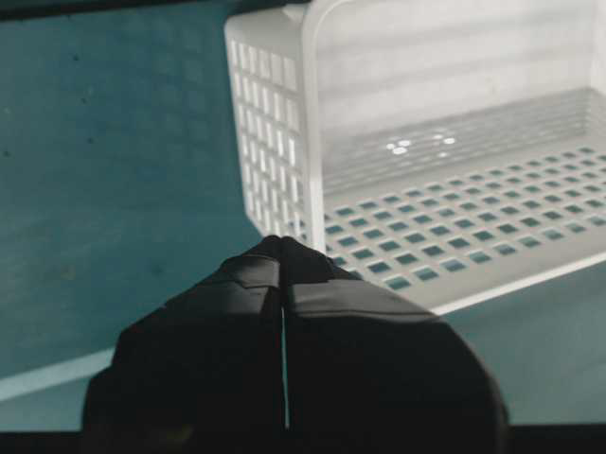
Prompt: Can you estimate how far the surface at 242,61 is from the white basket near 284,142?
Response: 6.0 cm

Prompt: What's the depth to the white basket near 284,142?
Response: 24.4 cm

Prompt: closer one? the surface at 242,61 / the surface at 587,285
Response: The surface at 242,61

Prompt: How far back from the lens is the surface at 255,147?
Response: 29.2 cm

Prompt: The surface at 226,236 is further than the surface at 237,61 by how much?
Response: 4.7 cm

